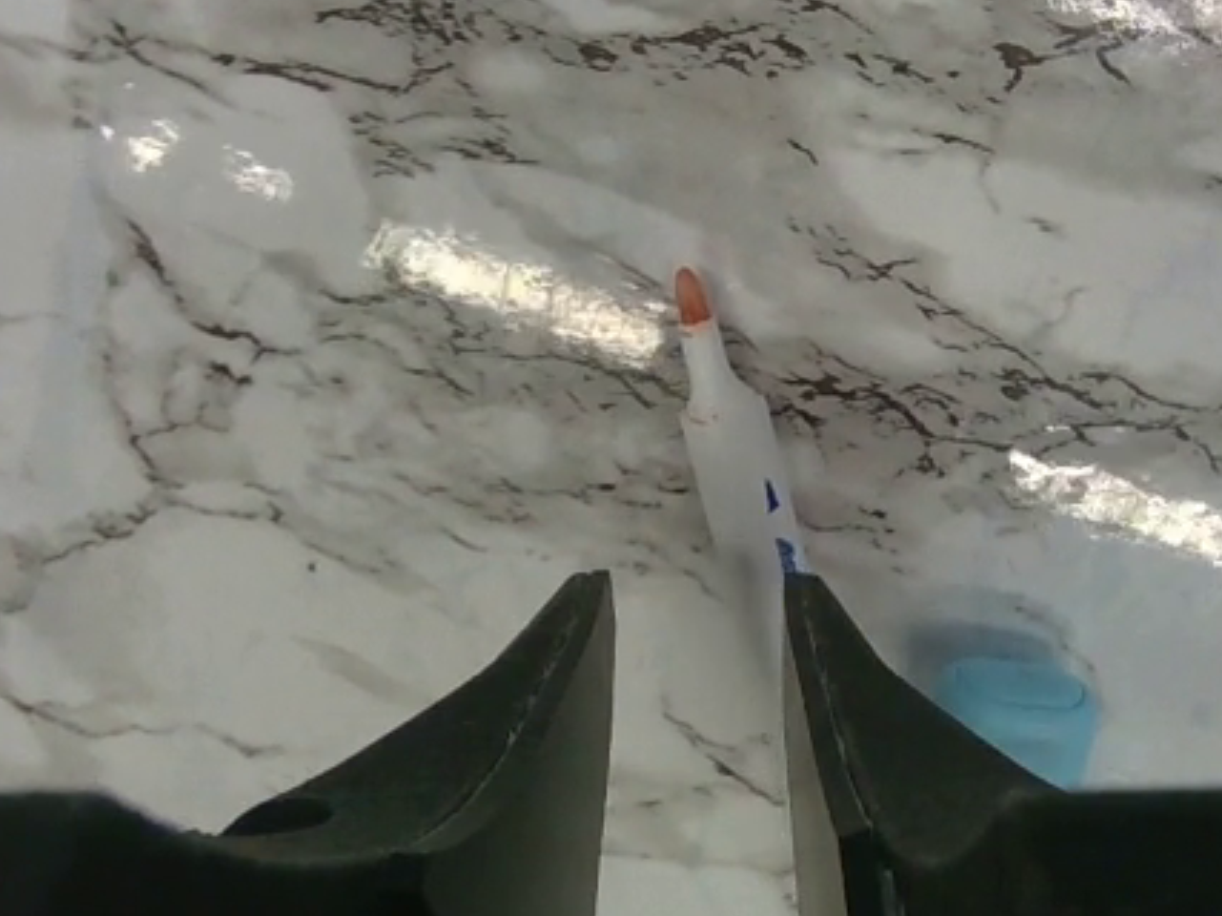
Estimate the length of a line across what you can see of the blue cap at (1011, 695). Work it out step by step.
Actual size ≈ 2.1 cm
Edge pixels: (961, 661), (1089, 747)
Size in pixels = √((1089 - 961)² + (747 - 661)²) = 154 px
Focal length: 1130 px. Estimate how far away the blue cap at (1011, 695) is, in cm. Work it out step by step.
Distance from the camera = focal length × actual size / size in pixels = 1130 × 2.1 / 154 = 15.4 cm
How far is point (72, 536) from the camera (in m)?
0.190
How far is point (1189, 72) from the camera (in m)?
0.140
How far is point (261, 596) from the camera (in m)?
0.189
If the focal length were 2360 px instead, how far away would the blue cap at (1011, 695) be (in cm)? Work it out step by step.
Distance from the camera = focal length × actual size / size in pixels = 2360 × 2.1 / 154 = 32.2 cm
